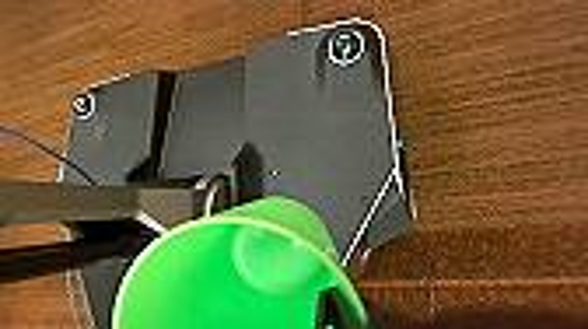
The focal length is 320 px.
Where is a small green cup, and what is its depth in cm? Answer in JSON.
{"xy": [236, 271], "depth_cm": 17.8}
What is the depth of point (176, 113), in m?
0.622
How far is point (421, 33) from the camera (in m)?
0.587
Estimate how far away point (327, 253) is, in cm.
12.3
